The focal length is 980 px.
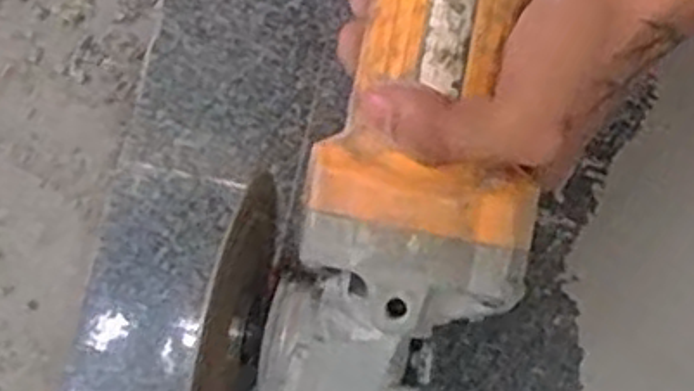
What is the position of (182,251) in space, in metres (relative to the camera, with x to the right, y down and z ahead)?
(-0.062, 0.021, 0.378)

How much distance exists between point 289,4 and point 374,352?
16.2cm

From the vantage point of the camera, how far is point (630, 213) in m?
0.379

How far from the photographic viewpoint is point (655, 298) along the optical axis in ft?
1.226

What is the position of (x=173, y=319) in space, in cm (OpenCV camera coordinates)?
(-6.4, 4.6, 37.3)

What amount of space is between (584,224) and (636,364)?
0.184 feet

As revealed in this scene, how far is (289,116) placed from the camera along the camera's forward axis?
388 mm

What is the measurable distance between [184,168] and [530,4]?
0.157m

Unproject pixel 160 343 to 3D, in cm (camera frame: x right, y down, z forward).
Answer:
(-6.9, 5.5, 37.2)

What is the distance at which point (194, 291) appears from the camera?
37.5 centimetres

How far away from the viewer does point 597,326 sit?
0.373 meters

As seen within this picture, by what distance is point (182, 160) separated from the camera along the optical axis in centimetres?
38.5

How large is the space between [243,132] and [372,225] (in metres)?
0.115

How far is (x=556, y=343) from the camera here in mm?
373

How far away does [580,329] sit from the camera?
14.69 inches

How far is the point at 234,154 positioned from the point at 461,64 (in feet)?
0.395

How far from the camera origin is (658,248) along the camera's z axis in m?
0.376
